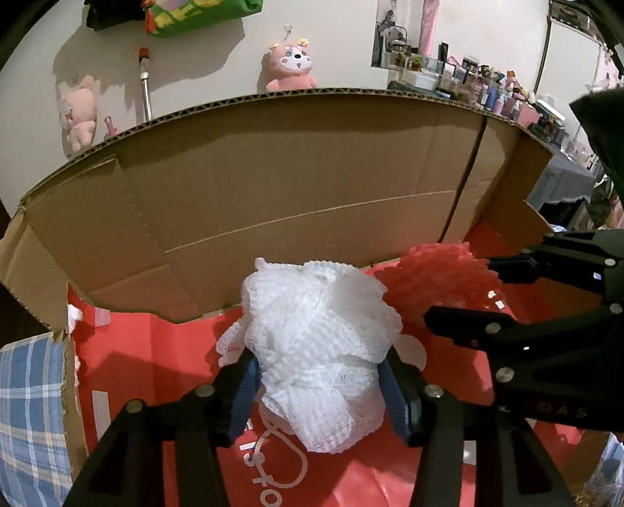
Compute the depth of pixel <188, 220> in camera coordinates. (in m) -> 0.115
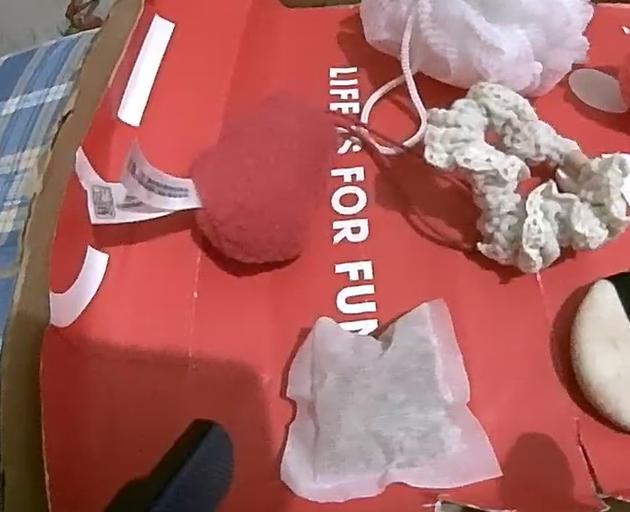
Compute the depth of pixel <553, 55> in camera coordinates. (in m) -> 0.181
